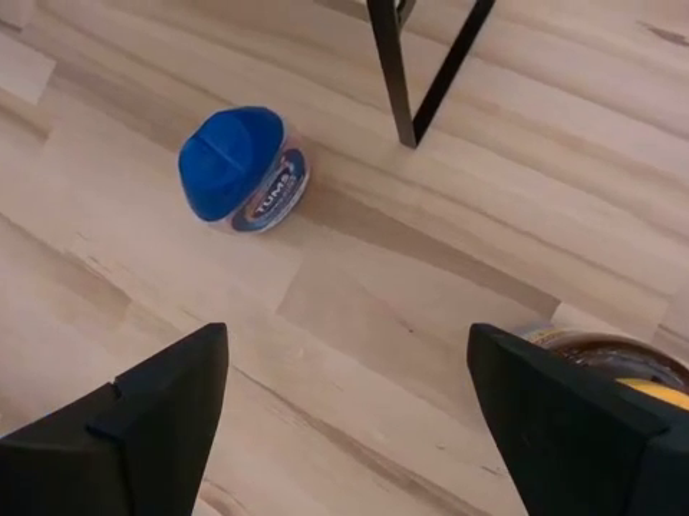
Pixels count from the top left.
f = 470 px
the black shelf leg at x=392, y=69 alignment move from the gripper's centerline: Right by 2 cm, up by 6 cm.
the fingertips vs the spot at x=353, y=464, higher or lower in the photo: Higher.
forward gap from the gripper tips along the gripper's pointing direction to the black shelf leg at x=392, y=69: 12 cm.
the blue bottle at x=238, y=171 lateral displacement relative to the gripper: Left by 5 cm.
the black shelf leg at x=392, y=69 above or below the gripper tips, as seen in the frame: Above.
